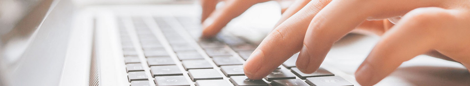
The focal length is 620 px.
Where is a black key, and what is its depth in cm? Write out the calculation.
Location: (313, 74)
Edges: (292, 72), (334, 74)
Size in pixels = √((334 − 292)² + (74 − 72)²) = 42 px
Real size ≈ 1.7 cm
Distance from the camera = focal length × real size / size in pixels = 620 × 1.7 / 42 = 25.1 cm
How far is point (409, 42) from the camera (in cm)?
20.8
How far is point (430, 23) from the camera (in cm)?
21.0
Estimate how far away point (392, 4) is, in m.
0.227
